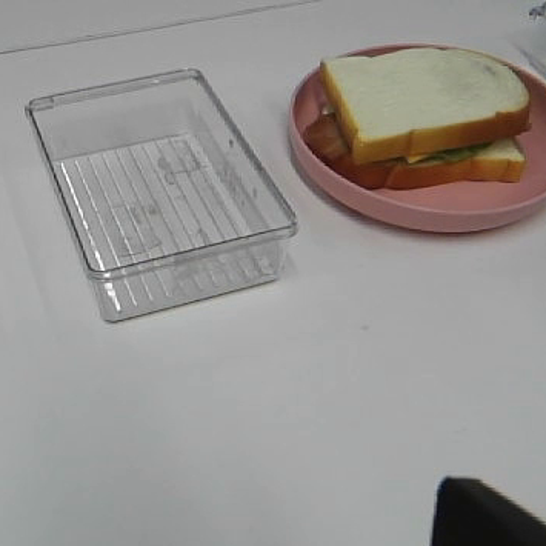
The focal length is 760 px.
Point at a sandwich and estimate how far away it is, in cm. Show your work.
Location: (425, 116)
Edges: (319, 118), (528, 118)
Apparent span = 528 − 319 = 209 px
Real span ≈ 14.5 cm
Depth = focal length × real span / apparent span = 760 × 14.5 / 209 = 52.7 cm
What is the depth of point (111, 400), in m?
0.435
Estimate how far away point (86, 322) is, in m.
0.474
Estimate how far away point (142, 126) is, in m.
0.586
